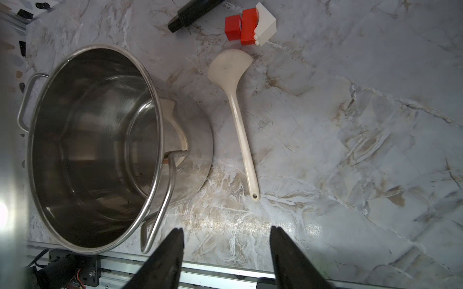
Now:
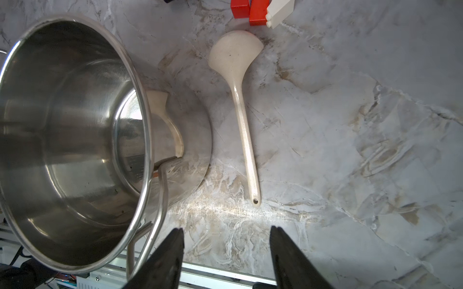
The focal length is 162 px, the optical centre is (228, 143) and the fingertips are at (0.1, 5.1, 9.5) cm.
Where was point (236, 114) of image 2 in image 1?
[233, 118]
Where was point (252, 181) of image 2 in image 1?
[251, 177]
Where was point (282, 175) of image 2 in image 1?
[277, 170]
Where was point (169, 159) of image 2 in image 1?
[177, 151]
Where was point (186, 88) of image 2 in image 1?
[189, 99]
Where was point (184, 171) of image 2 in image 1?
[188, 170]
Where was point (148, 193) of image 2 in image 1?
[159, 177]
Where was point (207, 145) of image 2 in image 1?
[209, 148]
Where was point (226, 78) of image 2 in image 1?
[223, 87]
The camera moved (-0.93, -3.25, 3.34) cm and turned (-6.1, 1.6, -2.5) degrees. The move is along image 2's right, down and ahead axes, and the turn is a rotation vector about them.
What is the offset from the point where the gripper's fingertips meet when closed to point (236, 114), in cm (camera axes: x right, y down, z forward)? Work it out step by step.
In image 1: (233, 118)
Lens distortion: small
Corrected for the turn = (233, 118) rotated by (6.1, -1.6, 2.5) degrees = (230, 100)
Parallax in y = 100 - 114 = -14 px
Pixels from centre = 100 - 143 = -43 px
Depth = (focal length · move down - pixels from centre · move ahead) / parallax = (162 · (-3.25) - (-43) · 3.34) / (-14) = (-526.5 - (-143.62)) / (-14) = -382.88 / (-14) = 27.3 cm
Right of the camera ≈ 1.4 cm
Down from the camera ≈ -4.5 cm
From the fingertips = (right, down, depth) - fingertips = (1.4, -4.5, 27.3) - (0.1, 5.1, 9.5) = (1.3, -9.6, 17.8) cm
Would the fingertips close on that exact spot? no
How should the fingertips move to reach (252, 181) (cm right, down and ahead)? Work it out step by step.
In image 1: (251, 177)
Lens distortion: small
Corrected for the turn = (251, 177) rotated by (6.1, -1.6, 2.5) degrees = (245, 160)
Parallax in y = 160 - 181 = -21 px
Pixels from centre = 160 - 143 = 17 px
Depth = (focal length · move down - pixels from centre · move ahead) / parallax = (162 · (-3.25) - 17 · 3.34) / (-21) = (-526.5 - 56.78) / (-21) = -583.28 / (-21) = 27.8 cm
Right of the camera ≈ 4.3 cm
Down from the camera ≈ 6.1 cm
From the fingertips = (right, down, depth) - fingertips = (4.3, 6.1, 27.8) - (0.1, 5.1, 9.5) = (4.2, 1.0, 18.3) cm
Would the fingertips close on that exact spot? no
